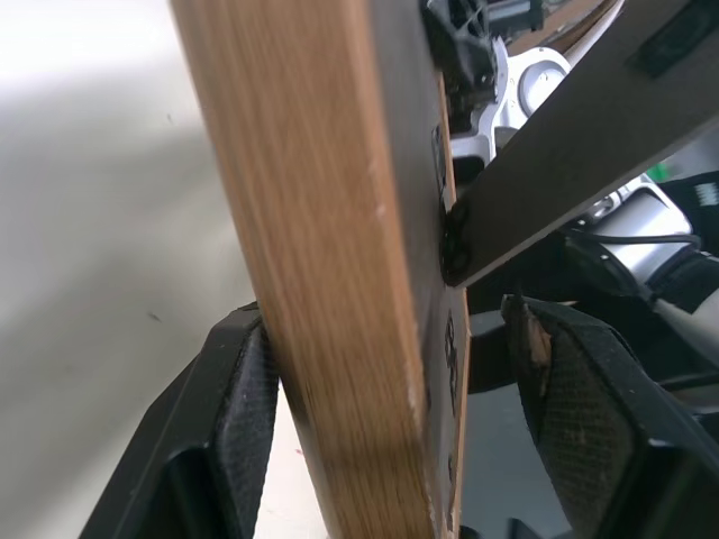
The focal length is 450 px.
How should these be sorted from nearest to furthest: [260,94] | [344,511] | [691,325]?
[260,94] → [344,511] → [691,325]

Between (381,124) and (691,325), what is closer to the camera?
(381,124)

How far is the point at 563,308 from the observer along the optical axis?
0.294ft

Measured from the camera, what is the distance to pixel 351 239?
0.212 feet

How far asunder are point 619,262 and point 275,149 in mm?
326

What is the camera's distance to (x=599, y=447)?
0.212 feet

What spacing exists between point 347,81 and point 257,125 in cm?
1.4

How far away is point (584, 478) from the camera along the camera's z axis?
6.8 cm

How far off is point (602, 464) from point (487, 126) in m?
0.171

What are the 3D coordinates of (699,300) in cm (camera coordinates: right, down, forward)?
(23.9, 2.1, 31.0)

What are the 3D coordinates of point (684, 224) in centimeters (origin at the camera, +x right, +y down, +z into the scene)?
(23.7, -3.5, 32.1)

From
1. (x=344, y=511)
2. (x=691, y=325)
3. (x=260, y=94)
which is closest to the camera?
(x=260, y=94)

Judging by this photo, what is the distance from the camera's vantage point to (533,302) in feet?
0.304

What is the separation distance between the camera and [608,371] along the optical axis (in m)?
0.066

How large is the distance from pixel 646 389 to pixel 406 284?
3.8 cm

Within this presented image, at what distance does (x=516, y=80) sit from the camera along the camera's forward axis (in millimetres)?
272

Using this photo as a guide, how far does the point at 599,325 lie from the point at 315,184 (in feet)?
0.181

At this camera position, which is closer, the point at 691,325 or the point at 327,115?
the point at 327,115

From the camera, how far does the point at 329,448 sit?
77mm

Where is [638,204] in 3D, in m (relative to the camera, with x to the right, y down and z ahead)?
(0.201, -0.048, 0.318)

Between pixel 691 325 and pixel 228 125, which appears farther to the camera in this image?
pixel 691 325

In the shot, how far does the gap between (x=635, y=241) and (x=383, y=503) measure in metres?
0.313

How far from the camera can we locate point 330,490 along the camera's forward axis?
82 mm
